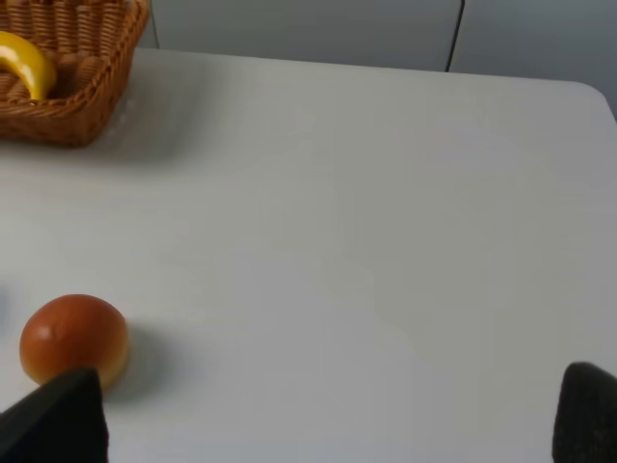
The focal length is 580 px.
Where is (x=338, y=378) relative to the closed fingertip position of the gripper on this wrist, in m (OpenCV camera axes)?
(0.018, 0.069, 0.287)

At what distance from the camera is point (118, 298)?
440 mm

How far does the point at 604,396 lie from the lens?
0.103 metres

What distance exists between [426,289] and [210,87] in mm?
319

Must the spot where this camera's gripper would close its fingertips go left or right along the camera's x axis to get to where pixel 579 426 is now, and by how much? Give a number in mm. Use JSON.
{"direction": "right", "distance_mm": 47}

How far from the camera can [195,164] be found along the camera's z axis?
1.766 ft

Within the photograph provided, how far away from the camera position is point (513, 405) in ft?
1.317

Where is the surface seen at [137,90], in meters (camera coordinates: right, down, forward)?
(-0.175, -0.150, 0.604)

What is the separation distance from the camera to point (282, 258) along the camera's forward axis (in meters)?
0.473

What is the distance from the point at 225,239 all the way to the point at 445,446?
23.1 centimetres

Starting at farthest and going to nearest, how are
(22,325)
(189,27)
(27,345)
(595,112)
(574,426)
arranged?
(189,27), (595,112), (22,325), (27,345), (574,426)

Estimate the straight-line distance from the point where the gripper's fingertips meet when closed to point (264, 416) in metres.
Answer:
0.284

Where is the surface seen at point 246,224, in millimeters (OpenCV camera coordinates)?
(-51, -9, 495)

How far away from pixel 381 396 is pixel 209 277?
6.29 inches

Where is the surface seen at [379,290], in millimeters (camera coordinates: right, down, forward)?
(58, 44, 457)

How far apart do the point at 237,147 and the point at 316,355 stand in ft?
0.762

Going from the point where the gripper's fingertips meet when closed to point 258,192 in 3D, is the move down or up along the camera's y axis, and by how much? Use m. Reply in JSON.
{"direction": "up", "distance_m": 0.069}

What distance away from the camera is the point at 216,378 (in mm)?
402

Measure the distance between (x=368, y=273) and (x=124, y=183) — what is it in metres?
0.230

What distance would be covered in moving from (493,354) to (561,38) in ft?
1.569

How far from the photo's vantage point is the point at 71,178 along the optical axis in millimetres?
518

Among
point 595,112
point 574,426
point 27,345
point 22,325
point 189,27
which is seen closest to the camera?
point 574,426

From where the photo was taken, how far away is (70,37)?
0.616 m

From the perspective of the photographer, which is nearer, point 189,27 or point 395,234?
point 395,234

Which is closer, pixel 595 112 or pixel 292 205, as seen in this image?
pixel 292 205

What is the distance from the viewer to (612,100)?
0.774 metres
